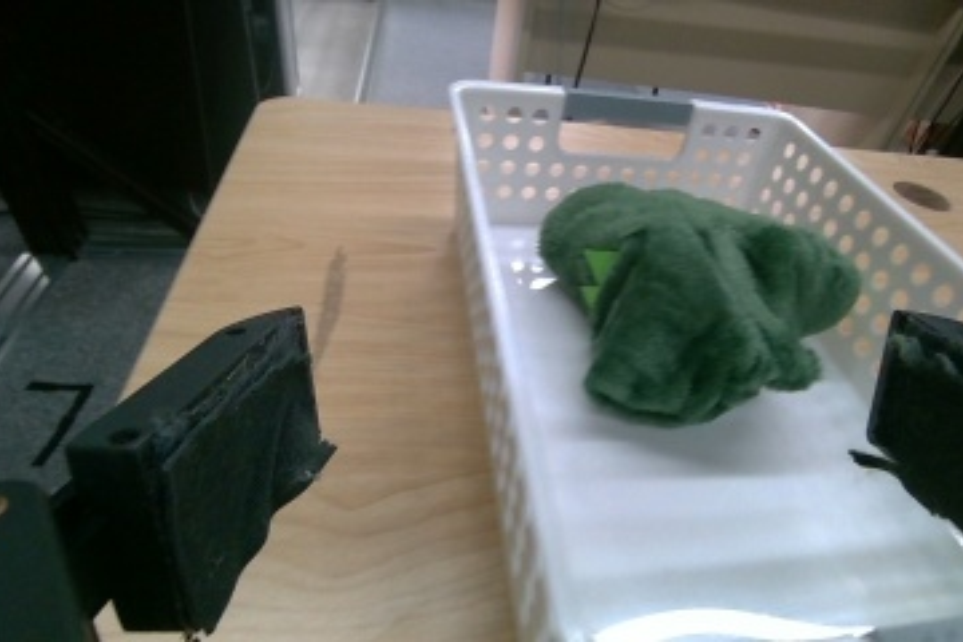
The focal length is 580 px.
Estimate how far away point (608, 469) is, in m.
0.24
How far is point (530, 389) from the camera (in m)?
0.26
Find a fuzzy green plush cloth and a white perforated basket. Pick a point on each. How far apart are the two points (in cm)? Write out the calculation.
Fuzzy green plush cloth: at (704, 284), depth ~ 23.0 cm
White perforated basket: at (683, 528), depth ~ 22.4 cm
Offset across the image ~ 9.5 cm
Depth offset = 23.0 - 22.4 = 0.6 cm
Straight-line distance = sqrt(offset across the image**2 + depth offset**2) = sqrt(9.5**2 + 0.6**2) = 9.5 cm
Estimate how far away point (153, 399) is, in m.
0.06
